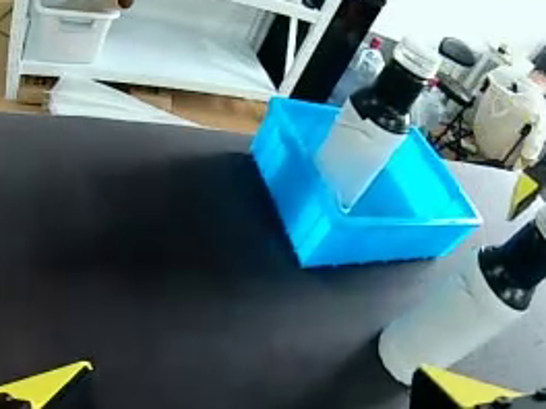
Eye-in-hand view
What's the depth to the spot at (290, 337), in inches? 13.3 in or so.
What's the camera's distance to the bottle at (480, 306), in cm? The bottle at (480, 306) sits about 28.8 cm away.
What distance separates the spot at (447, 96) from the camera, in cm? The camera is 209.3 cm from the spot at (447, 96).
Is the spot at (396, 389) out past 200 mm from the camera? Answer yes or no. yes
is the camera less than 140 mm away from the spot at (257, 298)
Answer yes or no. no
